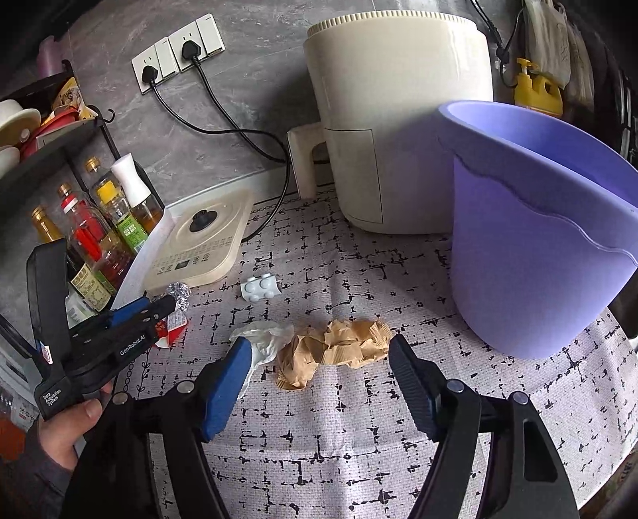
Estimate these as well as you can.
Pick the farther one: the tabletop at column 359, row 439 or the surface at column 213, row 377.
tabletop at column 359, row 439
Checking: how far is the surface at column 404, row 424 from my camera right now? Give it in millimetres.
149
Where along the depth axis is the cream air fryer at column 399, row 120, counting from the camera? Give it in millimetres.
180
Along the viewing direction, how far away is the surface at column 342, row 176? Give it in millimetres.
265
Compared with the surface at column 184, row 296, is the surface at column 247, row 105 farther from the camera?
Yep.
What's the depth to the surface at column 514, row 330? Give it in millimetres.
128
